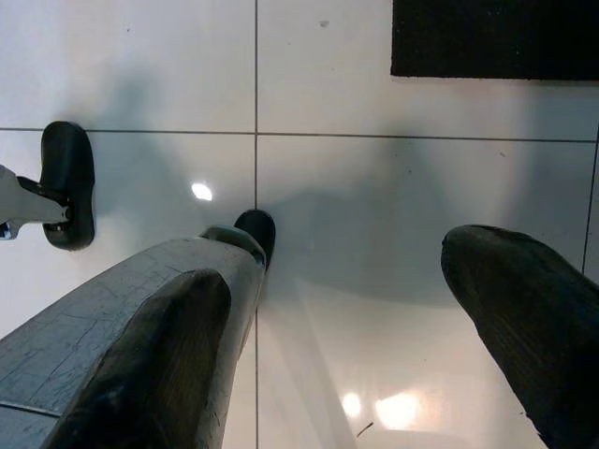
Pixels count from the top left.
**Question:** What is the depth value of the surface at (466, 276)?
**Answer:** The depth is 9.3cm.

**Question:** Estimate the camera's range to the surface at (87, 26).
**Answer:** 52.9cm, roughly.

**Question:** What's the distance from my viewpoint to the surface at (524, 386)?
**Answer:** Approximately 7.3cm.

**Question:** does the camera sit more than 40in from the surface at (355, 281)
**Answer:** no

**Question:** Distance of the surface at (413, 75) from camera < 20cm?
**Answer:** no

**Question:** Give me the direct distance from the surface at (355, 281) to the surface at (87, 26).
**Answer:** Approximately 53.2cm.

